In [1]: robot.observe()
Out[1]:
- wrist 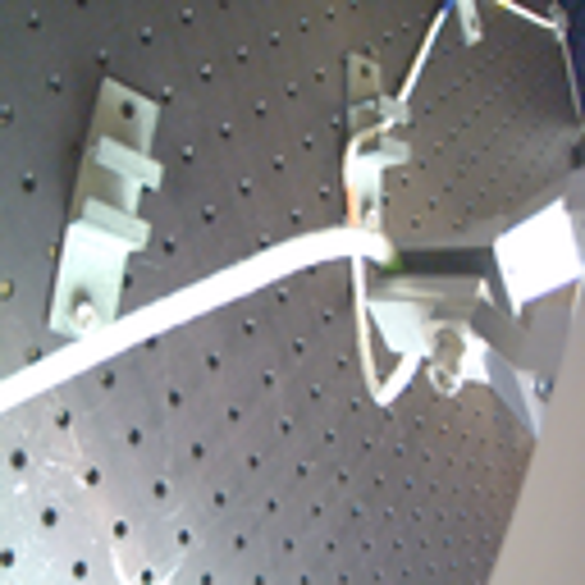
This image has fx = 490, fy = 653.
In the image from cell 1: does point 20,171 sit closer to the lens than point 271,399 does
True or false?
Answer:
True
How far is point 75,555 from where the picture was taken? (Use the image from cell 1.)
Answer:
7.7 in
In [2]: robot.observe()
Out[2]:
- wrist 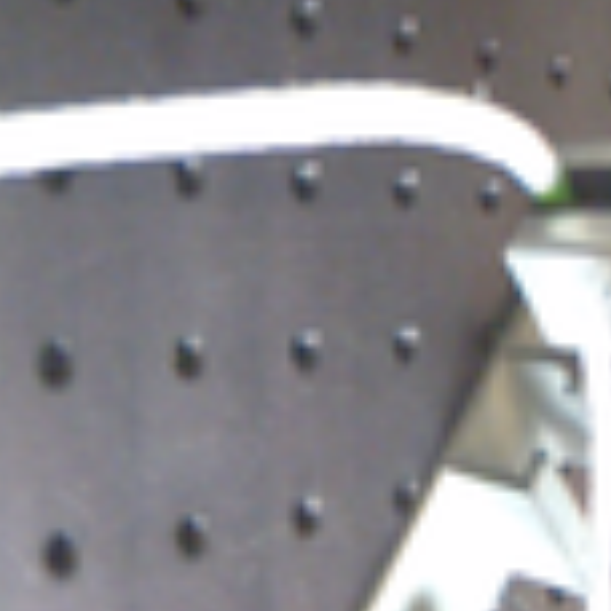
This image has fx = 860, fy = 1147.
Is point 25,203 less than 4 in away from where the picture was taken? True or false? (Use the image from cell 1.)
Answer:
False
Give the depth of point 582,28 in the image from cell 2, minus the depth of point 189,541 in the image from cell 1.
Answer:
-1.2 in
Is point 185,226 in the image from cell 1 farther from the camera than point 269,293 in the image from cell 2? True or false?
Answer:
True
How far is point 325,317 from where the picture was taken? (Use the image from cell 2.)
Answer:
6.4 in
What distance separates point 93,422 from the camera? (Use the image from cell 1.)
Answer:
8.0 in
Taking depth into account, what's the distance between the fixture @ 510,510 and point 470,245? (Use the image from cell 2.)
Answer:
1.7 in
